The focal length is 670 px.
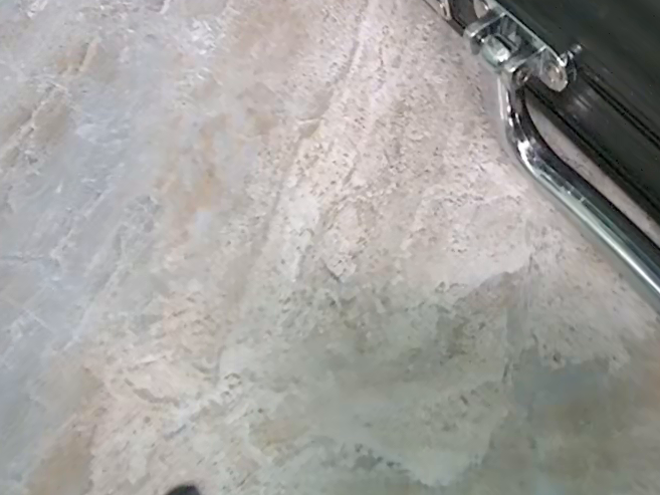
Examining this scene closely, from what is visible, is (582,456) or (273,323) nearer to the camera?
(582,456)

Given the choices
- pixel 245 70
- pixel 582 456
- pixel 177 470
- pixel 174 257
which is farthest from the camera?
pixel 245 70

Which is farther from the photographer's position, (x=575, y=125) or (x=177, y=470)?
(x=177, y=470)

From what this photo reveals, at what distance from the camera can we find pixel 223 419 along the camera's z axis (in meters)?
0.192

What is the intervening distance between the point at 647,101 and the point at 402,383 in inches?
3.53

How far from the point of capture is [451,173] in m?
0.199

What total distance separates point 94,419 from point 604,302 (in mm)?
129

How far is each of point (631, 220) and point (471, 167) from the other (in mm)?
51

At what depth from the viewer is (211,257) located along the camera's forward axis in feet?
0.694

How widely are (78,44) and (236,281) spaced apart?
10.5 cm

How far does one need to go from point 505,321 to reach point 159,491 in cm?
8.8

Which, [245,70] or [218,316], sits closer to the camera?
[218,316]

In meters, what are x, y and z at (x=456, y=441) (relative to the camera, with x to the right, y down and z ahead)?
(0.031, 0.043, 0.171)

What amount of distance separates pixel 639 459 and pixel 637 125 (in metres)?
0.074

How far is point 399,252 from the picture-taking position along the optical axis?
194mm

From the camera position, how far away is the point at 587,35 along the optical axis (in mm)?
144

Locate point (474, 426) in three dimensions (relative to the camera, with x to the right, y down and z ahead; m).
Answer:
(0.036, 0.041, 0.171)

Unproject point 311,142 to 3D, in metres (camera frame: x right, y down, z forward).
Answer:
(-0.005, -0.030, 0.217)

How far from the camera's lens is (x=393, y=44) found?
0.224 metres

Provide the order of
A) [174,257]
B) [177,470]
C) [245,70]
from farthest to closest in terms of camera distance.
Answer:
1. [245,70]
2. [174,257]
3. [177,470]

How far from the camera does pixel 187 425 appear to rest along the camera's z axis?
0.638ft

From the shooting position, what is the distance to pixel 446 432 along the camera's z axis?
0.173 meters

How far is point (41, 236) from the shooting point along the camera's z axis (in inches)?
9.04
